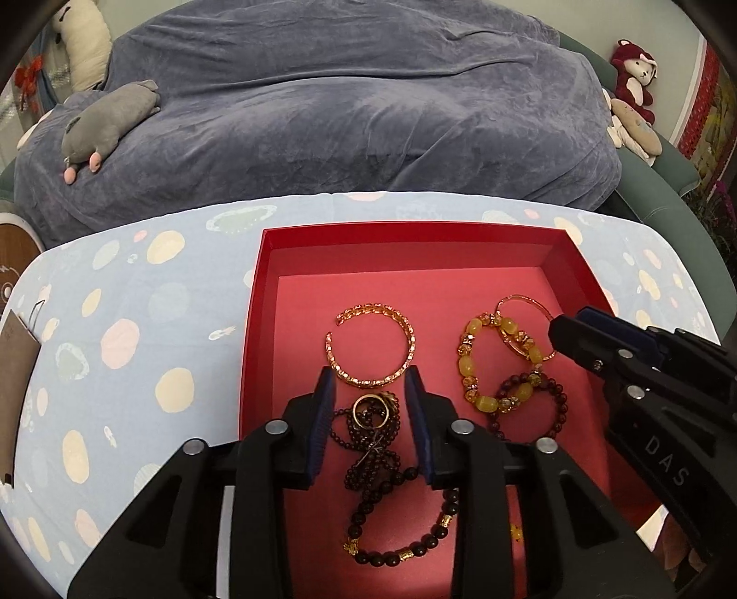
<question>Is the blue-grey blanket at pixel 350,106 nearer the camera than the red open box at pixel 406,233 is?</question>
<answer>no</answer>
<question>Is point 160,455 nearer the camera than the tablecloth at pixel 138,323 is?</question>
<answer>yes</answer>
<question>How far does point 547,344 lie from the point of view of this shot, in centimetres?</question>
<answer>Estimated at 18.8 cm.</answer>
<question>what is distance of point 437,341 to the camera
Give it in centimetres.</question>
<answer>Its depth is about 18.7 cm.</answer>
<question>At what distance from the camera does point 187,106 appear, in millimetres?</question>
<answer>Estimated at 641 mm.</answer>
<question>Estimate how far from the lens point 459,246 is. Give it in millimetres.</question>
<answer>Roughly 204 mm from the viewpoint.</answer>
